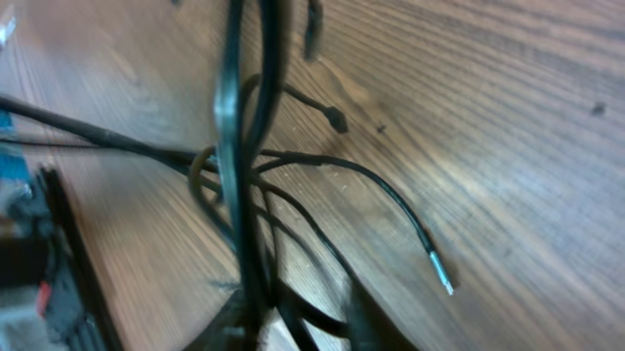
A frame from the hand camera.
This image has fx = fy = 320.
Query: Let me know the depth of pixel (189, 187).
a. 28 in
b. 13 in
c. 6 in
Result: b
Query: Is pixel (283, 159) less than 6 in from the camera?
a. Yes
b. No
Result: b
Query: What's the distance to pixel (282, 334) from the camera position?
a. 20 in
b. 10 in
Result: b
